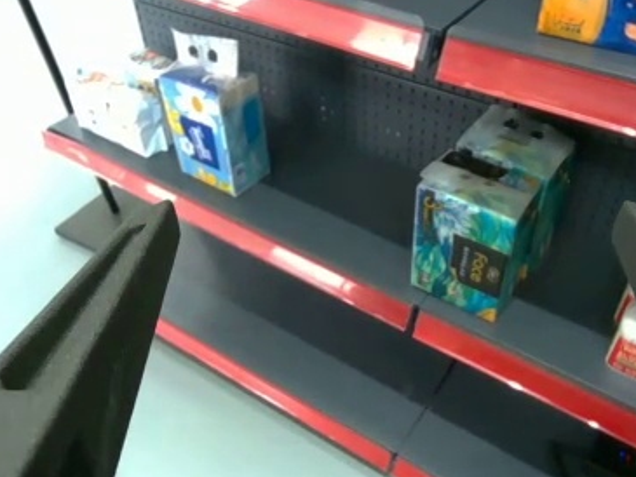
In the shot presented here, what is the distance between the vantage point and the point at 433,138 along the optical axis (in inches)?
36.88

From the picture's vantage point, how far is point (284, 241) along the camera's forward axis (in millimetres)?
891

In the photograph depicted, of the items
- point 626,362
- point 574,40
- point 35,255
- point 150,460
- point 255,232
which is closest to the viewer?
point 574,40

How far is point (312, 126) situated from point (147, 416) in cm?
68.1

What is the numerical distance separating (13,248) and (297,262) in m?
1.081

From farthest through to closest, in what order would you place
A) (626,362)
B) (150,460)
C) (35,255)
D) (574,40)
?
(35,255) → (150,460) → (626,362) → (574,40)

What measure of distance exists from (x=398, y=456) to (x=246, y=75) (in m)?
0.686

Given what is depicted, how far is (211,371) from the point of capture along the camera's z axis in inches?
49.38

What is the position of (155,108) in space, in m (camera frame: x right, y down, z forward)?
(-0.284, -0.228, 1.025)

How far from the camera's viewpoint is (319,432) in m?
1.131

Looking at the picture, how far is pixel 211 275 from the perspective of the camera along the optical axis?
1.323m

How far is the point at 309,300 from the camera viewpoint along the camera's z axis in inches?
49.43

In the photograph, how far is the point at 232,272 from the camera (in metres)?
1.330

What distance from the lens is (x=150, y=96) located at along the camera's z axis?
1.016 metres

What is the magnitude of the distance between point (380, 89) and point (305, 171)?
0.623ft

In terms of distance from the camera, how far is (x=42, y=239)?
1.620 metres

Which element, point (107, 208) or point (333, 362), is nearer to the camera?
point (333, 362)

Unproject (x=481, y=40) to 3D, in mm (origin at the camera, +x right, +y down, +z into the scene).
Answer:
(147, -177, 506)

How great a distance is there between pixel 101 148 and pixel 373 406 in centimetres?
69.2

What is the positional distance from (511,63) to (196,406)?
96.1 centimetres

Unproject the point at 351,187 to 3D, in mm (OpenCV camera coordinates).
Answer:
(56, -87, 973)

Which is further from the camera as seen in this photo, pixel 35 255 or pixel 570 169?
pixel 35 255

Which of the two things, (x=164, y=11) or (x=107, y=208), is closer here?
(x=164, y=11)
